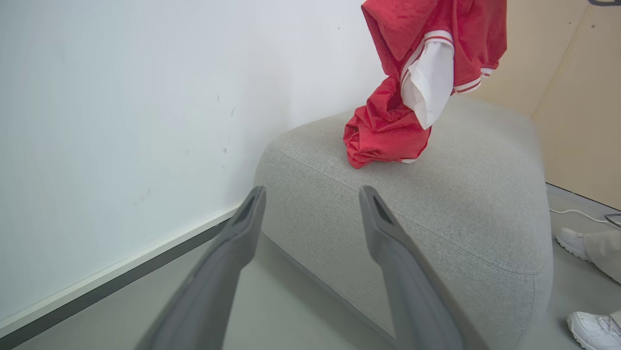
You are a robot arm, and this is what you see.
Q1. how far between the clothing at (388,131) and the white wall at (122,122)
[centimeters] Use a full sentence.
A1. The estimated distance from the white wall at (122,122) to the clothing at (388,131) is 45.6 cm.

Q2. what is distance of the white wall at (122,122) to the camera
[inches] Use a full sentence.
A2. The z-distance from the camera to the white wall at (122,122) is 15.4 in.

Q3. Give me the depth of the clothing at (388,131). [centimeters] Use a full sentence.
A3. In camera coordinates, the clothing at (388,131) has a depth of 39.4 cm.

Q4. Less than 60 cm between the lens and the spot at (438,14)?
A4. Yes

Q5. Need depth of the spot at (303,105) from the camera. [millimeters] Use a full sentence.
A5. The distance from the camera to the spot at (303,105) is 731 mm.

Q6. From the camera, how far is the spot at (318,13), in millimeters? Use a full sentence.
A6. The depth of the spot at (318,13) is 619 mm.

